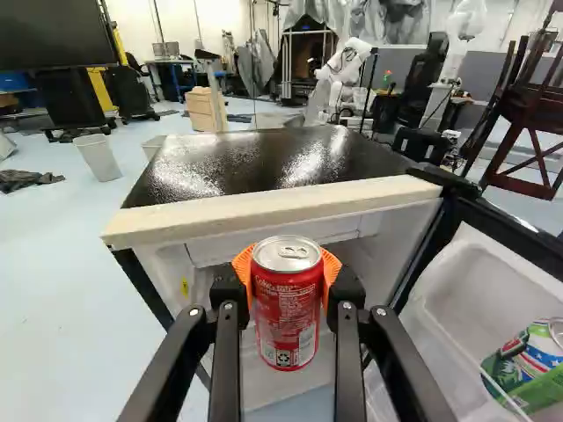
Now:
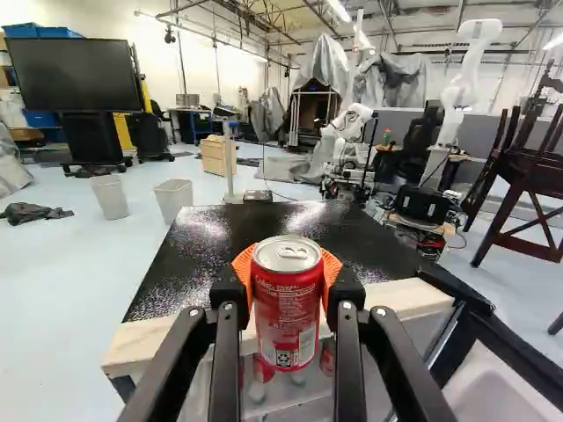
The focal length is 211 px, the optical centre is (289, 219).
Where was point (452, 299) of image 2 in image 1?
[440, 188]
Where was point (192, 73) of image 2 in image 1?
[168, 17]
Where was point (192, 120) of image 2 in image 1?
[173, 74]
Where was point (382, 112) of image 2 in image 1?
[382, 50]
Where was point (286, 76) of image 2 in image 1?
[275, 14]
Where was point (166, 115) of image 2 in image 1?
[145, 69]
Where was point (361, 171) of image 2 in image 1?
[359, 119]
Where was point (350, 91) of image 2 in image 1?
[347, 28]
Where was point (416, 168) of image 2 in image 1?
[417, 112]
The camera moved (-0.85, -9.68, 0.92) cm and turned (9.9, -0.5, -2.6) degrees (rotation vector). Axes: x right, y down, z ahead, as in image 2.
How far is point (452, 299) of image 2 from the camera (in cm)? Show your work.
In image 1: (440, 188)
Lens distortion: small
Corrected for the turn = (440, 188) rotated by (-9.9, 0.5, 2.6) degrees = (442, 231)
Disparity in y = 231 - 299 = -68 px
Pixels from centre = 231 - 219 = 12 px
Depth = (focal length * move down - pixels from centre * move ahead) / disparity = (211 * (-9.68) - 12 * 0.92) / (-68) = (-2042.48 - 11.04) / (-68) = -2053.52 / (-68) = 30.2 cm
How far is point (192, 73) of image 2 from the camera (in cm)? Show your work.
In image 1: (168, 17)
Lens distortion: too large to triangulate
Depth by eye ~ 628.7 cm
